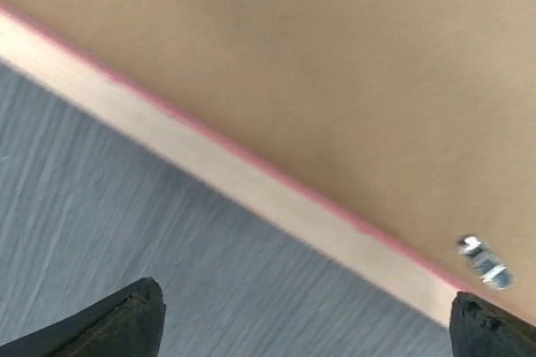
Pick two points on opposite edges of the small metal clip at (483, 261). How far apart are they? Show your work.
True size ≈ 2.4 cm
Endpoints: (462, 237), (506, 286)
Apparent size = sqrt((506 - 462)^2 + (286 - 237)^2) = 66 px
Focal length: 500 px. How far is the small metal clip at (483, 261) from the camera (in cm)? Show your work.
Distance = focal length * true size / apparent size = 500 * 2.4 / 66 = 18.2 cm
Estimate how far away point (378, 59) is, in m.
0.154
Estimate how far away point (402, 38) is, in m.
0.151
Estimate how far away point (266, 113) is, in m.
0.165
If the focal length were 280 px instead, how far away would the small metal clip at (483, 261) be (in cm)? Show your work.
Distance = focal length * true size / apparent size = 280 * 2.4 / 66 = 10.2 cm
